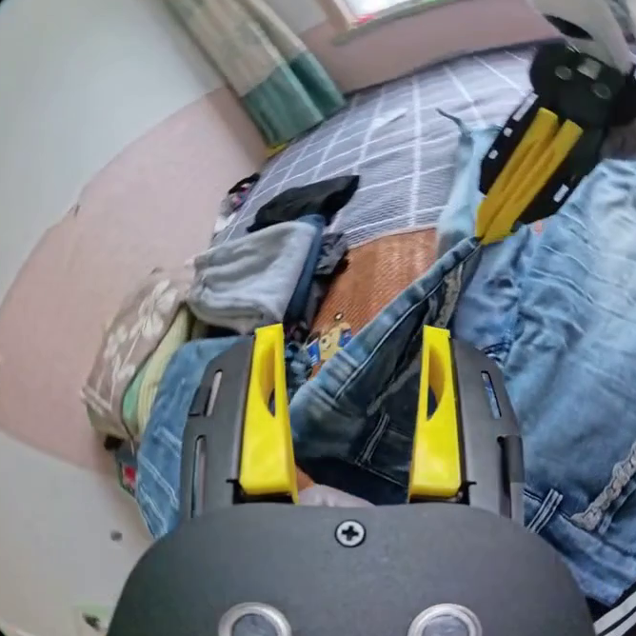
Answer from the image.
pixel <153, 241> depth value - 160.3 cm
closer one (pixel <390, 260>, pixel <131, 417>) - pixel <390, 260>
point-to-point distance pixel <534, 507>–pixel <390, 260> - 65.1 cm
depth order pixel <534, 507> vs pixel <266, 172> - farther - pixel <266, 172>
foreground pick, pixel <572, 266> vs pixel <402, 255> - pixel <572, 266>
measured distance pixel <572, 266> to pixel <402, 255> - 42.8 cm
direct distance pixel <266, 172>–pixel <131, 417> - 205.8 cm
